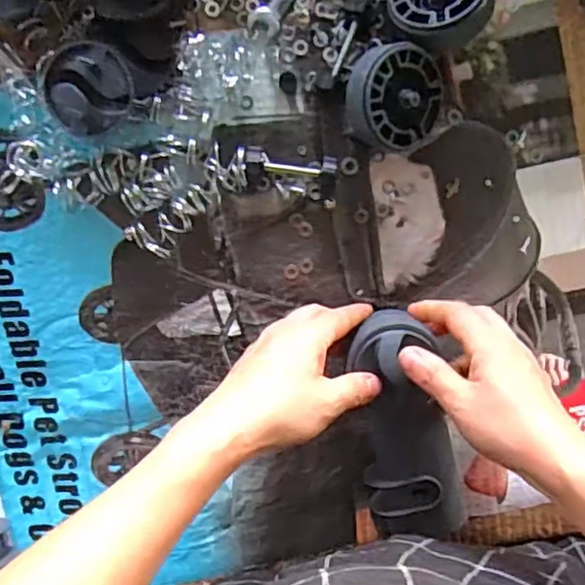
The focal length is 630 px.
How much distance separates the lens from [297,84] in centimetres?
44.1

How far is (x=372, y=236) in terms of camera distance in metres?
0.452

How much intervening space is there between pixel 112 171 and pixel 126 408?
0.567 ft

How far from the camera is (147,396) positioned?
46.5 centimetres

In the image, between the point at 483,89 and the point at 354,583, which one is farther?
the point at 483,89

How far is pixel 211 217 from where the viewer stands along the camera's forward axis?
1.480 feet

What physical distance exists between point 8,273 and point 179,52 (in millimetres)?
197

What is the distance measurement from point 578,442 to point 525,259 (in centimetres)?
15.8

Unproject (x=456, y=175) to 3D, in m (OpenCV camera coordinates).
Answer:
(0.117, -0.083, 0.446)

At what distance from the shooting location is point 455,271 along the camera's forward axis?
0.455 meters

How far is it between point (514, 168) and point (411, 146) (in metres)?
0.080

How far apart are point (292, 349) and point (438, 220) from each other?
15.5 cm

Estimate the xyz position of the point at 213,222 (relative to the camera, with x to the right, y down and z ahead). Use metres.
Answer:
(-0.055, -0.049, 0.452)

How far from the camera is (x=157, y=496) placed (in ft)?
0.982

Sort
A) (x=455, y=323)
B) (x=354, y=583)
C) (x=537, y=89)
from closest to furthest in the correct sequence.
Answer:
(x=354, y=583) < (x=455, y=323) < (x=537, y=89)

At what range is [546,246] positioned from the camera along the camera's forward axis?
17.71 inches

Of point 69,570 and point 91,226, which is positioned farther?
point 91,226

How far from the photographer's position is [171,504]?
30.3cm

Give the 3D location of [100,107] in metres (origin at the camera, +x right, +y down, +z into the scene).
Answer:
(-0.125, -0.120, 0.422)

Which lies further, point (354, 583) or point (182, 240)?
point (182, 240)

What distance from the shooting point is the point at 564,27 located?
0.436 meters

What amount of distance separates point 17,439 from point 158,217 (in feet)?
0.665

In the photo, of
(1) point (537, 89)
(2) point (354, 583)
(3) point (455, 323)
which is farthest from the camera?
(1) point (537, 89)
